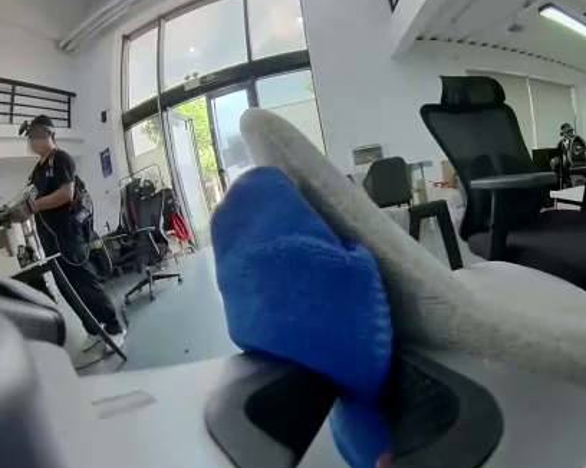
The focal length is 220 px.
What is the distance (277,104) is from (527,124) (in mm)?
4277

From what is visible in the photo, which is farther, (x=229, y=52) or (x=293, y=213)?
(x=229, y=52)

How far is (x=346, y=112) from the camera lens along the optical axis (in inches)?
106.09

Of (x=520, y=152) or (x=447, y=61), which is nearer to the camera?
(x=520, y=152)

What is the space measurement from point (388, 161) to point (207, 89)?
3.157m

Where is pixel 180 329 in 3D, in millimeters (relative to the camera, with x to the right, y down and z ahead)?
(-785, 624, 1421)

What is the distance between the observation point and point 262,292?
80 millimetres

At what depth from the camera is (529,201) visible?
1.712ft

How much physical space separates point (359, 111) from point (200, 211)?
10.435 feet

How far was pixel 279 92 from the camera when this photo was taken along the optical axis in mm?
3036

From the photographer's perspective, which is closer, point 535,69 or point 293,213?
point 293,213

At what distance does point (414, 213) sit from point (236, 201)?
46.4 centimetres

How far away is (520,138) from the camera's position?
549 mm

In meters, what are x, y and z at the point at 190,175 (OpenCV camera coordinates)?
(-1.847, -1.001, 3.869)

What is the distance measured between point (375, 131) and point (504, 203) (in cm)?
274.6

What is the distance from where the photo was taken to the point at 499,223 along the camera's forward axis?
0.380 m

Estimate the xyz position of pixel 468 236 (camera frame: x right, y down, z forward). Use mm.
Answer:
(611, 8, 601)

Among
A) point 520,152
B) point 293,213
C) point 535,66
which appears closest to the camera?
point 293,213

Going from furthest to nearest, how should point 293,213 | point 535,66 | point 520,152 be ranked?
1. point 535,66
2. point 520,152
3. point 293,213

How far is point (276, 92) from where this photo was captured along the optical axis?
9.992ft

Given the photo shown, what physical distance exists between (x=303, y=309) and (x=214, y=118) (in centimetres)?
394.1

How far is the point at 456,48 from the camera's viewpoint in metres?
2.025

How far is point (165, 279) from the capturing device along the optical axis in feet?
8.591
